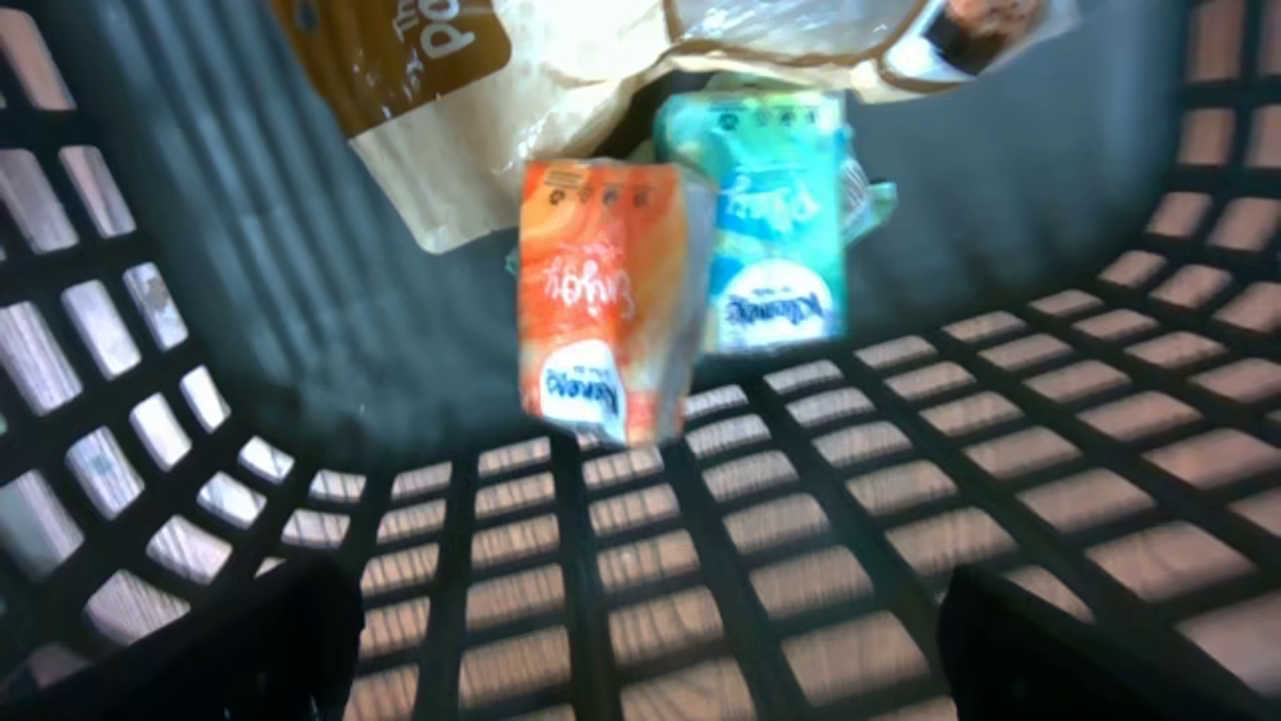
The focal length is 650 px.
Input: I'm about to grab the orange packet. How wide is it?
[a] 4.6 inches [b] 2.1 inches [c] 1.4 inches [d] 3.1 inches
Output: b
